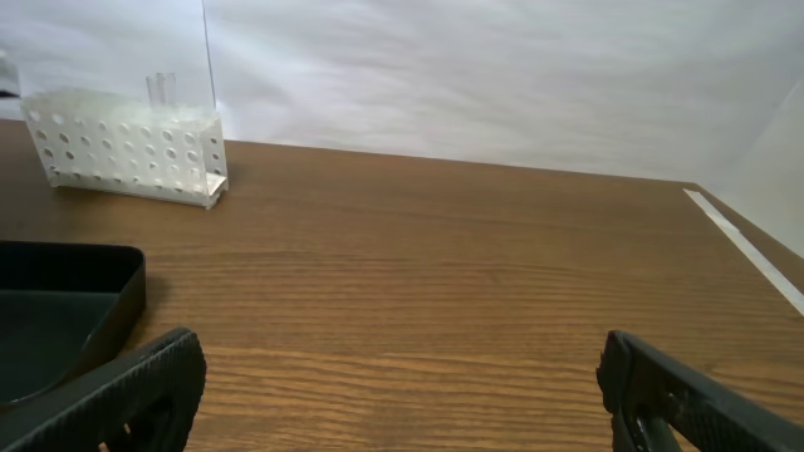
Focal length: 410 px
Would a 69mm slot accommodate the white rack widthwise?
no
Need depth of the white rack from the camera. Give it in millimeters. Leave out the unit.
412
